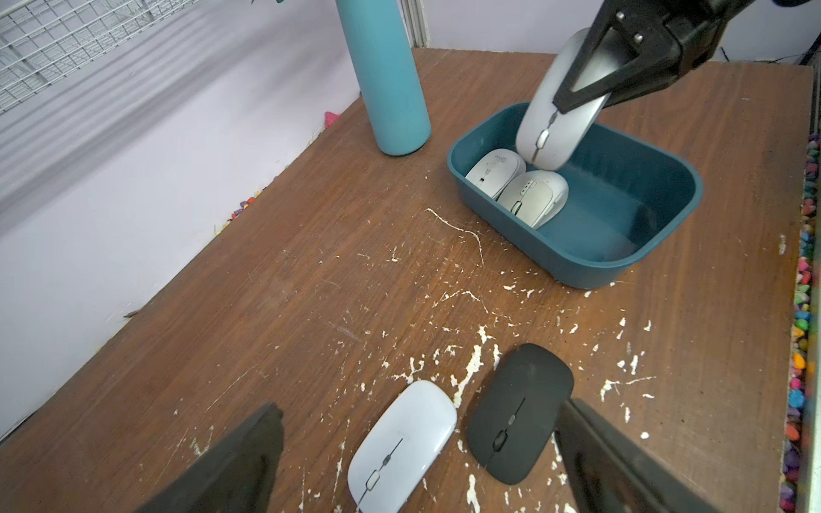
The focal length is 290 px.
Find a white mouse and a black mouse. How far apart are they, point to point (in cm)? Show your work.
White mouse: at (403, 444), depth ≈ 25.0 cm
Black mouse: at (511, 426), depth ≈ 24.0 cm
Gap across the image ≈ 9.3 cm
Depth gap = 25.0 − 24.0 = 1.0 cm
Total distance = √(gap across the image² + depth gap²) = √(9.3² + 1.0²) = 9.4 cm
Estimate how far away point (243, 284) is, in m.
0.427
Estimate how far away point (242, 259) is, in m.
0.456
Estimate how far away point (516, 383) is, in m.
0.255
